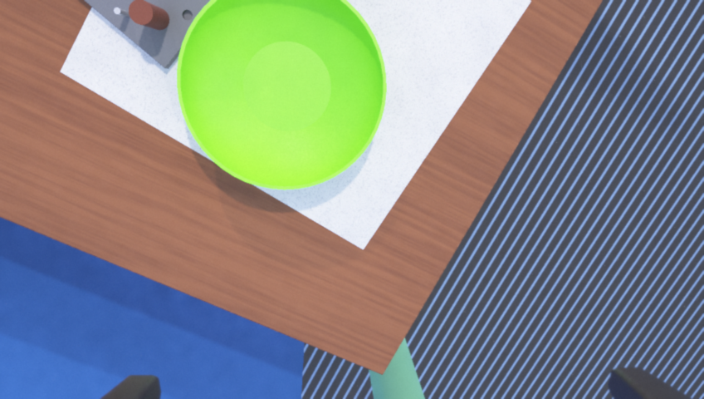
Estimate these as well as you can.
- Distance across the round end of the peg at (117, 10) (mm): 5
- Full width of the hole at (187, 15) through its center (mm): 9
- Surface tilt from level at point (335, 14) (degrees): 53
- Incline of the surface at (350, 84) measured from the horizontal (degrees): 37
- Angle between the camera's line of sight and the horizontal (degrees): 75
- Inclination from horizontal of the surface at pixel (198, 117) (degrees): 63
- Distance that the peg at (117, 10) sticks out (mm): 23
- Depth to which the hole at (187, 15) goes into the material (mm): 5
